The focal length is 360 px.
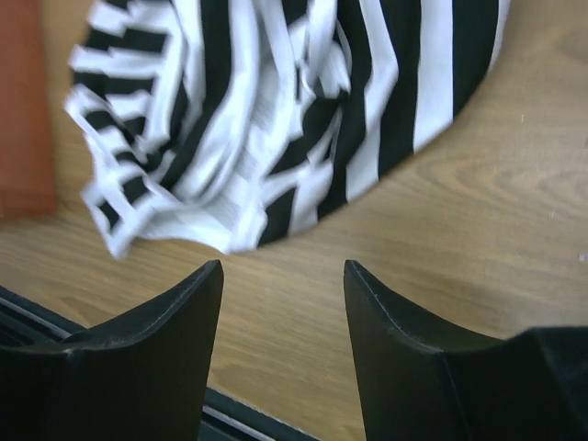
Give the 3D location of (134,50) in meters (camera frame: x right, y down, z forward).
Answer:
(-0.122, -0.129, 0.269)

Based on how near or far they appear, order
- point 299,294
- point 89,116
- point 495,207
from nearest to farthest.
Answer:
point 495,207 → point 299,294 → point 89,116

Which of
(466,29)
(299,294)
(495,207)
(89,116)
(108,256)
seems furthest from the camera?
(108,256)

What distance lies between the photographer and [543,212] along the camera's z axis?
18.2 cm

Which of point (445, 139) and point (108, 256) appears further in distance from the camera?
point (108, 256)

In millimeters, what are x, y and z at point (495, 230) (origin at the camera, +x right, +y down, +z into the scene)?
(107, 4, 192)

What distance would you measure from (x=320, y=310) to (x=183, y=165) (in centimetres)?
14.2

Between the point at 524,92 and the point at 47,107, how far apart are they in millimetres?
398

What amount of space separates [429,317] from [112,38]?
322 mm

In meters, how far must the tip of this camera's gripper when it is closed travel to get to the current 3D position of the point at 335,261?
0.09

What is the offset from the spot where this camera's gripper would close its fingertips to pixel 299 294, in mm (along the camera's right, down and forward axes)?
(8, 29, 93)

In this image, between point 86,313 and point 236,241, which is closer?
point 236,241

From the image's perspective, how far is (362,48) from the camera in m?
0.19

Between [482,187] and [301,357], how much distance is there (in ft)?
0.51

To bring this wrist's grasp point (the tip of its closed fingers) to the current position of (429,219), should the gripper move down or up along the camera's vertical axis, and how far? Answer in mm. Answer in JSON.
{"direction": "up", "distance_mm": 22}

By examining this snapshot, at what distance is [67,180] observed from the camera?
34.1 cm

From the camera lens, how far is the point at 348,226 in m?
0.23

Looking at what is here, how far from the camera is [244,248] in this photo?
0.810 feet

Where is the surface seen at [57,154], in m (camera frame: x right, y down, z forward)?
(-0.232, -0.066, 0.346)

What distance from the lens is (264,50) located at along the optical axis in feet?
0.76

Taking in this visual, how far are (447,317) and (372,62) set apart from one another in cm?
14.5

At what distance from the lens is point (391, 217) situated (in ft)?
0.71

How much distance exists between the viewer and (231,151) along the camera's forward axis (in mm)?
253

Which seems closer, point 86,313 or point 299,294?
point 299,294

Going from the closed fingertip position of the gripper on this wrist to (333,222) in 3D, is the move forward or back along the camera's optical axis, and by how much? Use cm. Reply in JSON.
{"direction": "forward", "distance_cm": 8.2}

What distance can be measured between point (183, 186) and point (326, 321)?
0.472 feet

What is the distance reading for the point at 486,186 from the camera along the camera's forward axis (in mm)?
193
